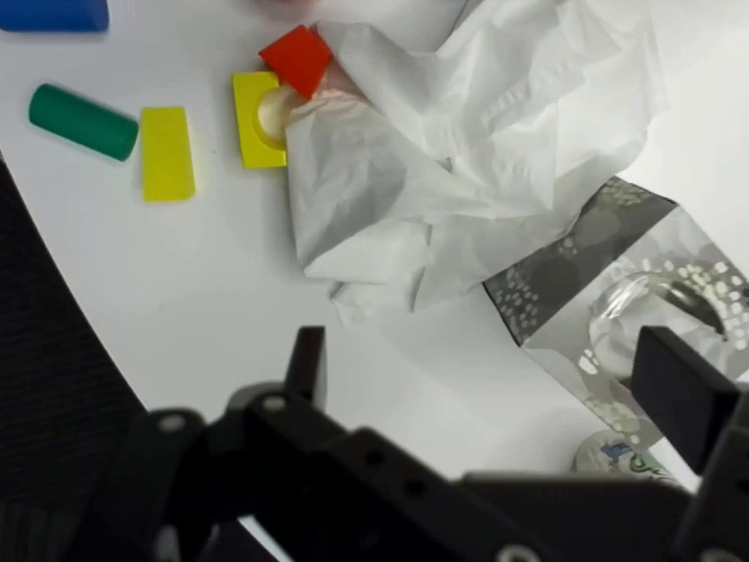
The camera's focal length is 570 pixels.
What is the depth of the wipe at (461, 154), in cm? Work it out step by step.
True size ≈ 24.5 cm
Edge pixels: (290, 179), (646, 129)
Size in pixels = sqrt((646 - 290)^2 + (179 - 129)^2) = 359 px
Depth = focal length * true size / size in pixels = 570 * 24.5 / 359 = 38.9 cm
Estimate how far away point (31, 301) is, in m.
1.26
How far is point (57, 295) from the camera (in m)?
1.26
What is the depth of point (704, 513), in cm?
7.7
